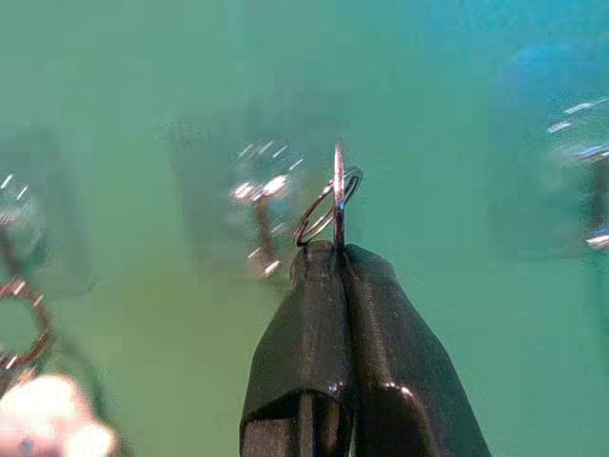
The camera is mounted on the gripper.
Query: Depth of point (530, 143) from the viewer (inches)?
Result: 4.5 in
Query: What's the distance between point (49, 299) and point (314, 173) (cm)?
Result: 11.4 cm
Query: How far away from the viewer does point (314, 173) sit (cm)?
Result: 12.1 cm
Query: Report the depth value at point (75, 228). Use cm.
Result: 13.8 cm
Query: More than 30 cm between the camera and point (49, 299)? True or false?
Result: false
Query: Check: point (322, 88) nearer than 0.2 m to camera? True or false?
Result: true
